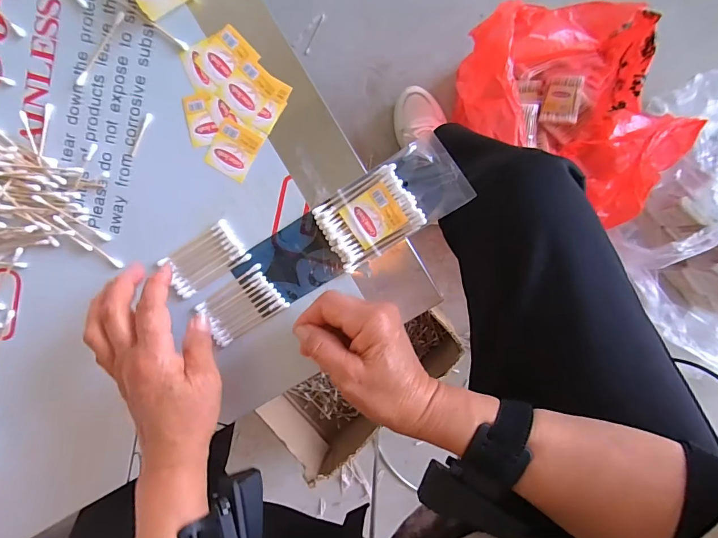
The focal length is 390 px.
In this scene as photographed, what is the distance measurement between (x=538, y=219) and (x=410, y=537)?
0.327 meters

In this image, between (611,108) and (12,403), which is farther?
(611,108)

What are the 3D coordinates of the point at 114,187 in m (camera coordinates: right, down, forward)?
(-0.219, -0.073, 0.350)

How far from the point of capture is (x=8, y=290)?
0.366 m

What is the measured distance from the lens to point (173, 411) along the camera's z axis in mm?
273

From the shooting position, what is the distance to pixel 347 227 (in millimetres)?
326

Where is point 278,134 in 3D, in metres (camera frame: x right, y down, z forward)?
(-0.068, -0.115, 0.332)

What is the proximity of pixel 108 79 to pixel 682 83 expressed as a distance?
2.925 ft

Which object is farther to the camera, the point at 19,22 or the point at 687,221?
the point at 687,221

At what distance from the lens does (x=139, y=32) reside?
332 mm

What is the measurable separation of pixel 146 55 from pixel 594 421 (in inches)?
17.74

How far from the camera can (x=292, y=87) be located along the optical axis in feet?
1.068

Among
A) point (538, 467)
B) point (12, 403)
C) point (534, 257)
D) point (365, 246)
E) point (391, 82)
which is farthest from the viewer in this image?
point (391, 82)

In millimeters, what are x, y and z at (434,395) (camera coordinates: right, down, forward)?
(52, 88, 276)

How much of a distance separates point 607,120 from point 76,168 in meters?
0.690

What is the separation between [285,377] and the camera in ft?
1.174

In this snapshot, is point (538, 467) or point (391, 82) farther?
point (391, 82)

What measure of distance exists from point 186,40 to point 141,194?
0.139 meters

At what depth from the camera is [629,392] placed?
27.1 centimetres

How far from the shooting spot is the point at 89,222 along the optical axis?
353 millimetres

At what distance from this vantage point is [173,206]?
13.70 inches

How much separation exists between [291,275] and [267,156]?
0.344 ft

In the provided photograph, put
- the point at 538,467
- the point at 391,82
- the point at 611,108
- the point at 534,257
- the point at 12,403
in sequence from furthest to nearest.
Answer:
the point at 391,82 > the point at 611,108 > the point at 12,403 > the point at 534,257 > the point at 538,467
